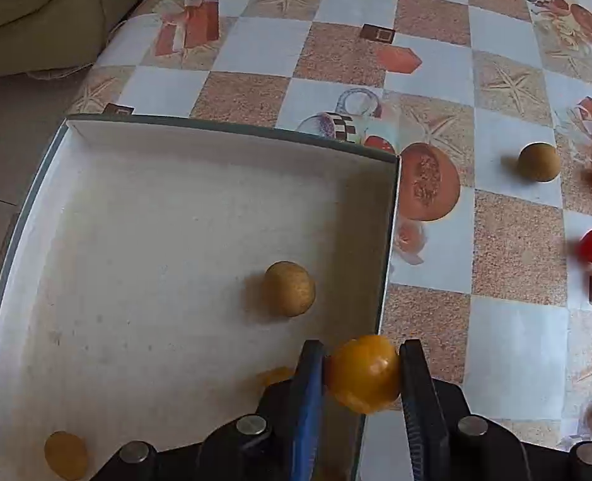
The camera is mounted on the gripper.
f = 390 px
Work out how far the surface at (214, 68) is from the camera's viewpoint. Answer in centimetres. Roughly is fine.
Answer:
Approximately 27 centimeters.
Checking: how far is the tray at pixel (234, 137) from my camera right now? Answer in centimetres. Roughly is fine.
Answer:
Looks like 21 centimeters.
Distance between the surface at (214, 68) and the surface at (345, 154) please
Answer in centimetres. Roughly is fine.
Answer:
Best guess: 14 centimeters.
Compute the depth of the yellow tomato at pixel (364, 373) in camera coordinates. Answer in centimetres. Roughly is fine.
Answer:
Approximately 11 centimeters.
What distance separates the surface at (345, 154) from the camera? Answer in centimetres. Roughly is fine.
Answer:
Looks like 20 centimeters.
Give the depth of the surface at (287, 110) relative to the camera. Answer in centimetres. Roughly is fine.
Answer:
Around 25 centimeters.
